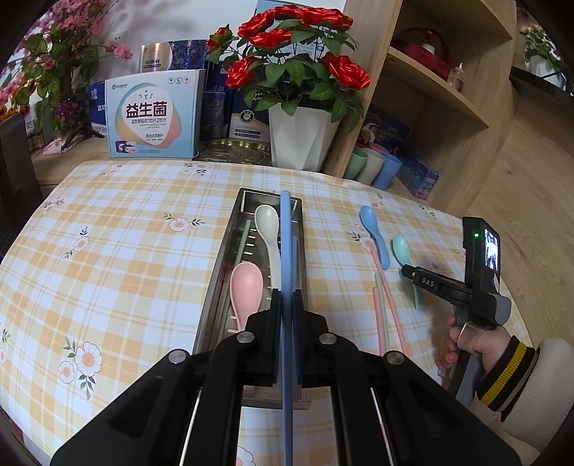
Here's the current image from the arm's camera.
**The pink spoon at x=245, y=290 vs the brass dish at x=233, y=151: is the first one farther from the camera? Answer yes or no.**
No

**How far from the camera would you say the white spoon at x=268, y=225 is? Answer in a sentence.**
From where the picture was taken, the white spoon at x=268, y=225 is about 317 mm away.

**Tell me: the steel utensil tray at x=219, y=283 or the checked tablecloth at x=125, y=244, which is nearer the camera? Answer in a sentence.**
Between the steel utensil tray at x=219, y=283 and the checked tablecloth at x=125, y=244, the one that comes first in depth is the steel utensil tray.

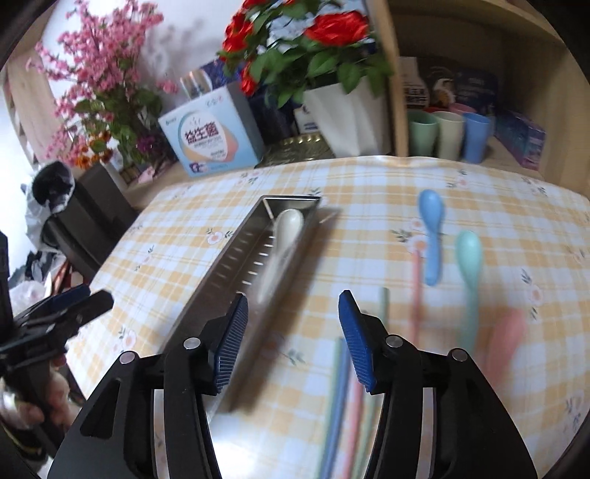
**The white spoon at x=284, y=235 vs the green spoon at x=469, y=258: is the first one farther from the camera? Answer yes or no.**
Yes

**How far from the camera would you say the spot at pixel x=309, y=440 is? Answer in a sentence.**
From where the picture was taken, the spot at pixel x=309, y=440 is about 143 mm away.

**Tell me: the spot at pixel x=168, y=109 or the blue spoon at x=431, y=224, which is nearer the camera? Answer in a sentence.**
Between the spot at pixel x=168, y=109 and the blue spoon at x=431, y=224, the one that comes first in depth is the blue spoon at x=431, y=224.

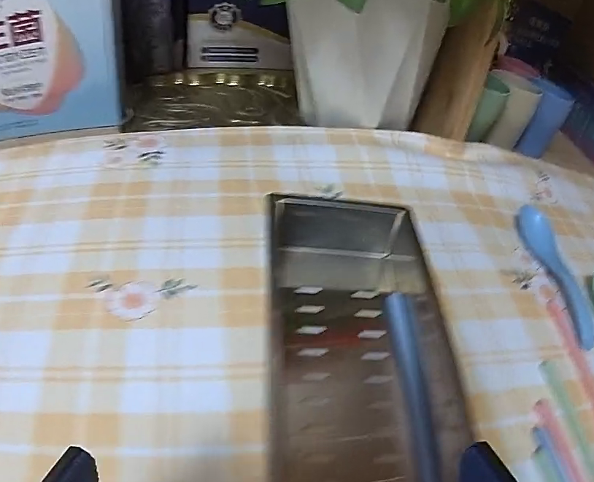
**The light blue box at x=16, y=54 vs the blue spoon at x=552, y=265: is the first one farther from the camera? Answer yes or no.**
Yes

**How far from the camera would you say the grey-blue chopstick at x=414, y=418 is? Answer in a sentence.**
From where the picture was taken, the grey-blue chopstick at x=414, y=418 is about 224 mm away.

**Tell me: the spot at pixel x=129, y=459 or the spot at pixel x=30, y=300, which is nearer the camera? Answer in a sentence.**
Between the spot at pixel x=129, y=459 and the spot at pixel x=30, y=300, the one that comes first in depth is the spot at pixel x=129, y=459.

